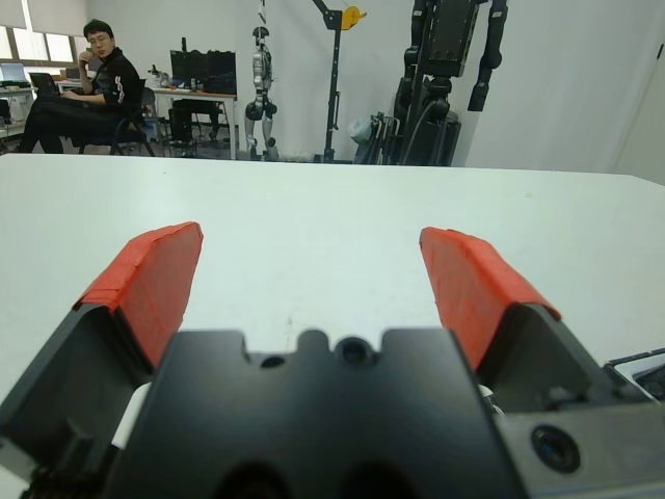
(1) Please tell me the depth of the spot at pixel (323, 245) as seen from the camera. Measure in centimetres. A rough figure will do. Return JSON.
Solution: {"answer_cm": 35}
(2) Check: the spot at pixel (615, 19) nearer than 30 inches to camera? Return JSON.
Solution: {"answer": false}
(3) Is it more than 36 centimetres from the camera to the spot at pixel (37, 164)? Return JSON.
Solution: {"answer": true}
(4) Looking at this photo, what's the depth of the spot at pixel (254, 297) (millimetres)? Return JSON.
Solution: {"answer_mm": 254}
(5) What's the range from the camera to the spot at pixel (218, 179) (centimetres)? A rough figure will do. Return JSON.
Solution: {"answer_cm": 52}
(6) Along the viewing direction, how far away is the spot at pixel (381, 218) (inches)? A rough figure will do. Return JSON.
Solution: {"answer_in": 17}
